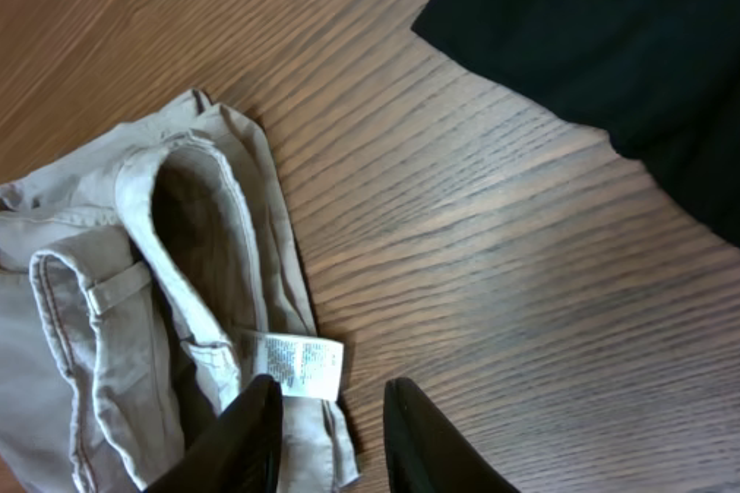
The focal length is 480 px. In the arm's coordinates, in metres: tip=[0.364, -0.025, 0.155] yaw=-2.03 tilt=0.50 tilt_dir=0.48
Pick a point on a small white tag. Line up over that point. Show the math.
Small white tag: at (297, 359)
Spot straight below the gripper: (461, 255)
Gap right in the picture ≈ -0.082 m
Gap up in the picture ≈ -0.060 m
Picture right, in the arm's axes = (cos(yaw), sin(yaw)) = (cos(-2.03), sin(-2.03)) = (-0.443, -0.896)
Picture up, in the arm's axes = (-sin(yaw), cos(yaw)) = (0.896, -0.443)
Move = gap right * picture right + gap up * picture up = -0.082 * (-0.443, -0.896) + (-0.060) * (0.896, -0.443) = (-0.017, 0.100) m
Target = tip + move = (0.364, -0.025) + (-0.017, 0.100) = (0.347, 0.075) m
Distance to move = sqrt((-0.017)^2 + 0.100^2) = 0.101 m
Lined up before the move (within 0.02 m)? 0.101 >= 0.02, so no
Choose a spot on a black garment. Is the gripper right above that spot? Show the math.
Black garment: at (654, 49)
Spot straight below the gripper: (461, 255)
Gap right in the picture ≈ 0.073 m
Gap up in the picture ≈ 0.093 m
Picture right, in the arm's axes = (cos(yaw), sin(yaw)) = (cos(-2.03), sin(-2.03)) = (-0.443, -0.896)
Picture up, in the arm's axes = (-sin(yaw), cos(yaw)) = (0.896, -0.443)
Move = gap right * picture right + gap up * picture up = 0.073 * (-0.443, -0.896) + 0.093 * (0.896, -0.443) = (0.051, -0.107) m
Target = tip + move = (0.364, -0.025) + (0.051, -0.107) = (0.415, -0.132) m
Distance to move = sqrt(0.051^2 + (-0.107)^2) = 0.119 m
Lined up (within 0.02 m)? 0.119 >= 0.02, so no
